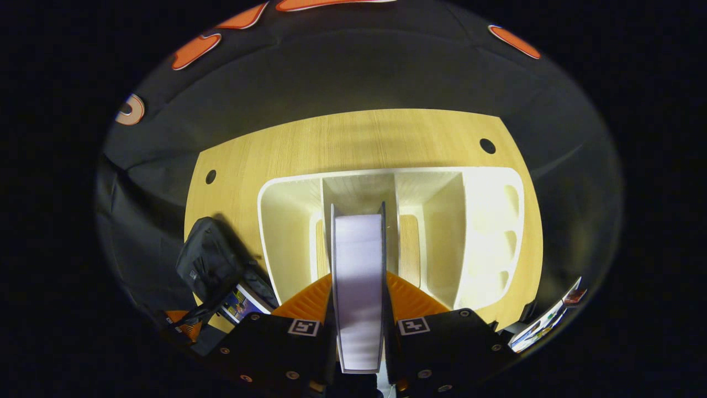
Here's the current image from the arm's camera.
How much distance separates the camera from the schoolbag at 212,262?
~30.2 centimetres
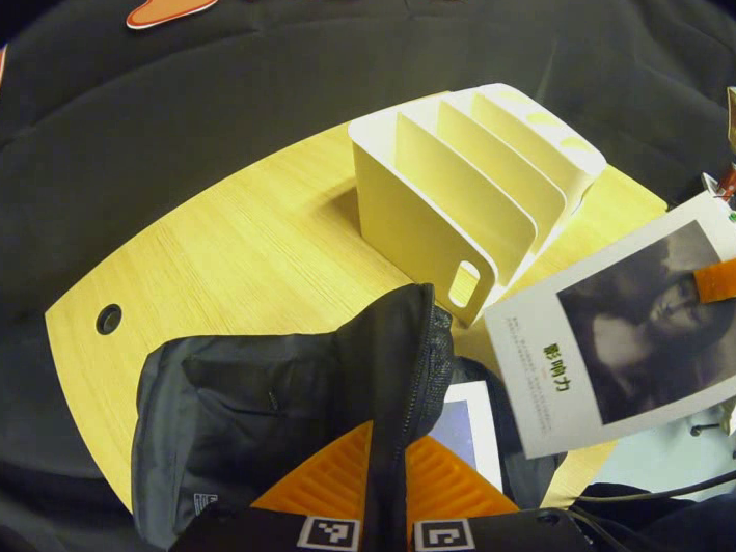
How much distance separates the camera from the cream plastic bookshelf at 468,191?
~36.8 centimetres
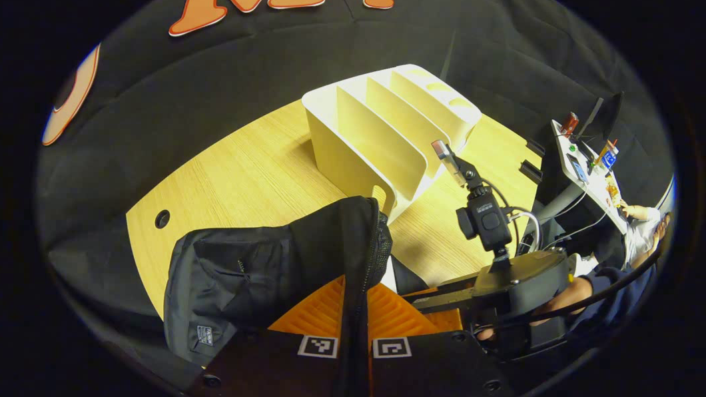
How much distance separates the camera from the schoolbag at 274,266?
~29.9 centimetres
